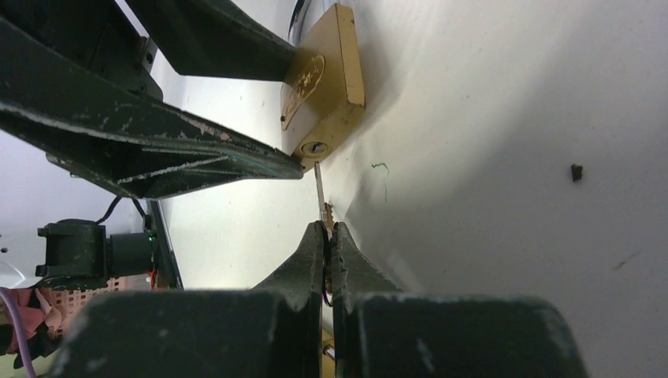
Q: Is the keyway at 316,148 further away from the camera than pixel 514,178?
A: Yes.
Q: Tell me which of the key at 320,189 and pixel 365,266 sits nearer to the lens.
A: pixel 365,266
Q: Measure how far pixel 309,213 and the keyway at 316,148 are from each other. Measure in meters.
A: 0.052
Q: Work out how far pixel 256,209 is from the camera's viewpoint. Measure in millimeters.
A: 246
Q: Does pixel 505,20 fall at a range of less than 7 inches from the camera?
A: Yes.
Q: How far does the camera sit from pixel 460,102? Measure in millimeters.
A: 115
